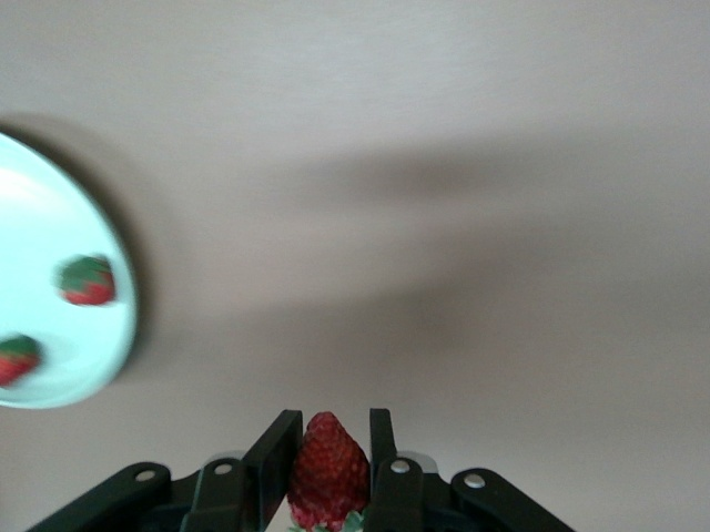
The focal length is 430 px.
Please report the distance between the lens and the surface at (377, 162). 25.0 cm
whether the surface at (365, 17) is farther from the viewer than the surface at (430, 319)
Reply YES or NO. NO
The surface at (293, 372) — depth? 30.5 cm
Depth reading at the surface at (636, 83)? 22.4 cm
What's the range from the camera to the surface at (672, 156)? 23.4 cm
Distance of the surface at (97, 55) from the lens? 24.6 cm
